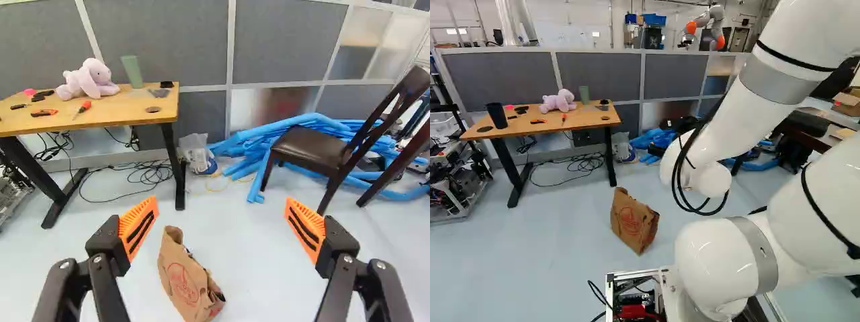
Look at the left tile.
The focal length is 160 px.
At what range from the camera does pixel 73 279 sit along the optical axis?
3.87 inches

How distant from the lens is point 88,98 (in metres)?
0.852

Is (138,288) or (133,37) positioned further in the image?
(133,37)

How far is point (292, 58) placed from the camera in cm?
120.4

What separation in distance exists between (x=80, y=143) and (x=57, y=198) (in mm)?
478

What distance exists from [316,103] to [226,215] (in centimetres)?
133.8

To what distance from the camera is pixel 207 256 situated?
935 mm

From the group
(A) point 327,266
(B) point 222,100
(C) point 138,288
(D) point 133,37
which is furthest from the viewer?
(B) point 222,100

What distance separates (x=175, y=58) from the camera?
41.65 inches

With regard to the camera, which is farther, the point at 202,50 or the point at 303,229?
the point at 202,50

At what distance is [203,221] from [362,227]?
3.578ft

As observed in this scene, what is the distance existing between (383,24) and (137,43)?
1.790m

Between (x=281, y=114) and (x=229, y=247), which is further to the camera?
(x=281, y=114)

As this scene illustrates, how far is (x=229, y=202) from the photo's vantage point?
1218mm

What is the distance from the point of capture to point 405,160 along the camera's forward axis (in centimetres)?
87.3

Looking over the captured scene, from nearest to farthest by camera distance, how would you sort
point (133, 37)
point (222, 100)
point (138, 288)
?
1. point (138, 288)
2. point (133, 37)
3. point (222, 100)

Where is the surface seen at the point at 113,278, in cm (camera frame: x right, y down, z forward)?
(-6.4, 6.5, 9.3)

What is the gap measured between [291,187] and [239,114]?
0.772 metres

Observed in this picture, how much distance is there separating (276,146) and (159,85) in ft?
2.817

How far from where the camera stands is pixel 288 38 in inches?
43.66

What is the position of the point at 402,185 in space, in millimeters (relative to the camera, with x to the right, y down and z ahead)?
(1577, 149, 1343)

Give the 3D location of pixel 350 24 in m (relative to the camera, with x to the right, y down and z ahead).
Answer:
(0.949, -1.046, 1.119)

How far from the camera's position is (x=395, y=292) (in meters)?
0.083
